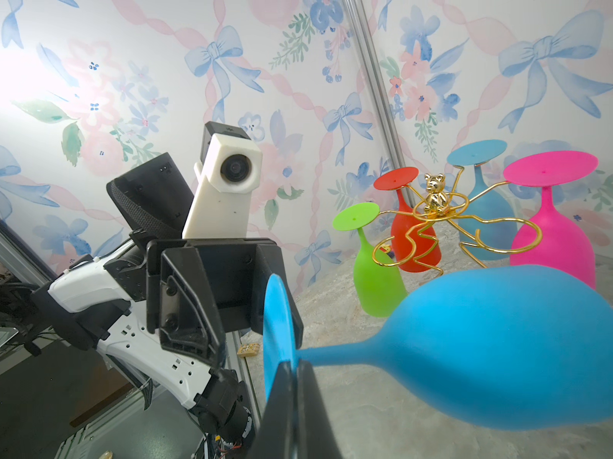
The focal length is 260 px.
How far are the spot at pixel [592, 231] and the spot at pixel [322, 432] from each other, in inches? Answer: ~29 in
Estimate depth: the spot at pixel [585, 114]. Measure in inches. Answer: ~18 in
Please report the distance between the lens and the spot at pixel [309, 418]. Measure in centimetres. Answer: ~7 cm
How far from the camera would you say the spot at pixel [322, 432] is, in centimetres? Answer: ~6 cm
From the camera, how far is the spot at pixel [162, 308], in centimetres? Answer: ~17 cm
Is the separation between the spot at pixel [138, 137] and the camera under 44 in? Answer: Yes
